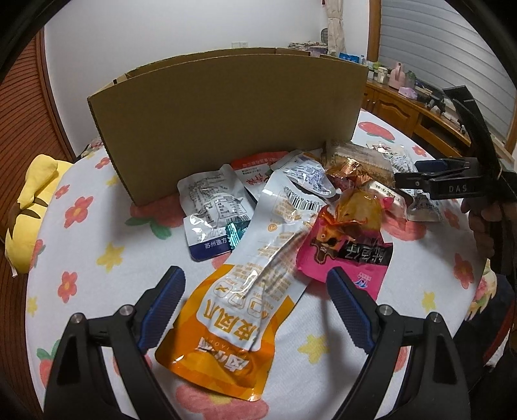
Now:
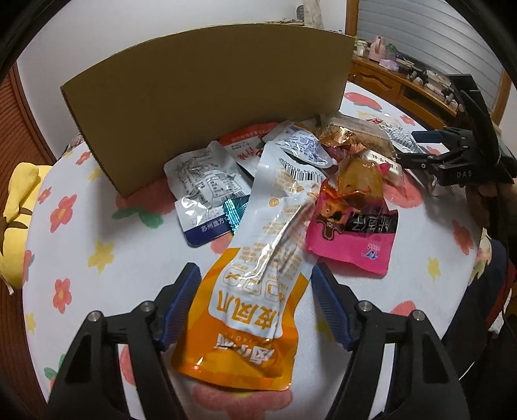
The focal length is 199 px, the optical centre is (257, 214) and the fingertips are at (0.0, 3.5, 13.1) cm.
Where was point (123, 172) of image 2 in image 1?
[139, 183]
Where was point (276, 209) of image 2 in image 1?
[273, 234]
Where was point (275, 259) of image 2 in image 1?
[263, 279]
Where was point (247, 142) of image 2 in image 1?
[257, 169]
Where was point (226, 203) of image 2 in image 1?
[228, 226]
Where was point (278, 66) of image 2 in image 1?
[291, 96]
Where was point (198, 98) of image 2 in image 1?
[215, 123]
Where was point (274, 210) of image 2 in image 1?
[272, 234]
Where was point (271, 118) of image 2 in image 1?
[281, 146]
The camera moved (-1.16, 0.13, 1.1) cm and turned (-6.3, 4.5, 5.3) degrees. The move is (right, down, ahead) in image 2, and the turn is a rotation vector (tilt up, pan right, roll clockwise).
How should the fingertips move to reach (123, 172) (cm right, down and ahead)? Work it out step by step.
Same point in image 1: (139, 183)
Lens distortion: too large to triangulate
Estimated depth ~ 13.9 cm
Right of the camera ~ -11.4 cm
Down from the camera ~ -3.6 cm
Offset = (right, down, depth) - fingertips = (-11.4, -3.6, 13.9) - (0.0, 3.5, 13.1) = (-11.4, -7.1, 0.8) cm
Would the fingertips close on that exact spot? no
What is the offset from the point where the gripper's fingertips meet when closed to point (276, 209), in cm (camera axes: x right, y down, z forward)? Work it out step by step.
Same point in image 1: (273, 234)
Lens distortion: small
Corrected for the turn = (273, 234) rotated by (6.3, -4.5, -5.3) degrees = (258, 211)
Parallax in x = 258 - 276 = -18 px
Pixels from centre = 258 - 257 = 1 px
Depth = (focal length * move right - pixels from centre * move ahead) / parallax = (199 * (-1.16) - 1 * 1.1) / (-18) = (-230.84 - 1.1) / (-18) = -231.94 / (-18) = 12.9 cm
Right of the camera = (x - centre x) * depth / focal length = (276 - 257) * 12.9 / 199 = 1.2 cm
Down from the camera = (y - centre y) * depth / focal length = (209 - 214) * 12.9 / 199 = -0.3 cm
Offset = (right, down, depth) - fingertips = (1.2, -0.3, 12.9) - (0.0, 3.5, 13.1) = (1.2, -3.8, -0.2) cm
Would the fingertips close on that exact spot? no
